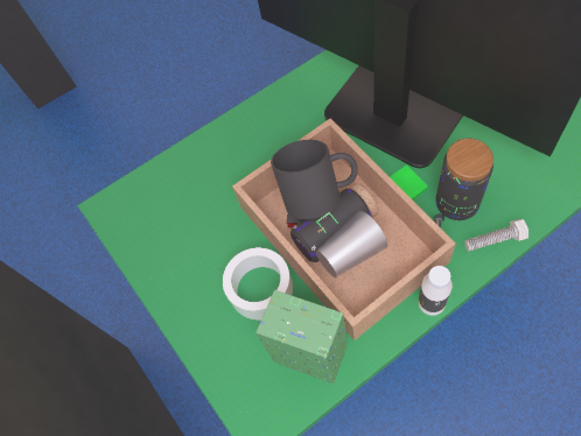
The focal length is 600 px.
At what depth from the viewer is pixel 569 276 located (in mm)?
1548

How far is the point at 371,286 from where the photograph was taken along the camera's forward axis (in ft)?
3.079

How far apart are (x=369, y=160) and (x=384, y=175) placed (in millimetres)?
37

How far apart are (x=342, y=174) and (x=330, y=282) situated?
0.200 meters

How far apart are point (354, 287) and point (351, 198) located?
5.52 inches

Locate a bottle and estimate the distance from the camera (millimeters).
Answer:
[435, 290], 827 millimeters

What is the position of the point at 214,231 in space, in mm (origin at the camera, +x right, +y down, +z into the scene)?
(-126, 23, 1019)

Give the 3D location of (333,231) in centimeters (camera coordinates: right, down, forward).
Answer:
(6.6, 2.1, 92.3)

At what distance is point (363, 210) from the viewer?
0.935 meters

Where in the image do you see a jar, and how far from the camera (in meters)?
[463,178], 0.857 meters

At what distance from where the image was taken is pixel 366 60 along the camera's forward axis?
1.007 metres

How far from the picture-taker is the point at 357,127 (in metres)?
1.067

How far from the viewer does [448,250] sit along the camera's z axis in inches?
34.53

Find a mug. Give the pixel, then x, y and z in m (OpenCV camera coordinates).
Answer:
(312, 183), at (0.032, -0.050, 0.883)

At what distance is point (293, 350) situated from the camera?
2.517 ft

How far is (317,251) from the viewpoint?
884mm

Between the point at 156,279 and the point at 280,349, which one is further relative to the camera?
the point at 156,279

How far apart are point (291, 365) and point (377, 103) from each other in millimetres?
473
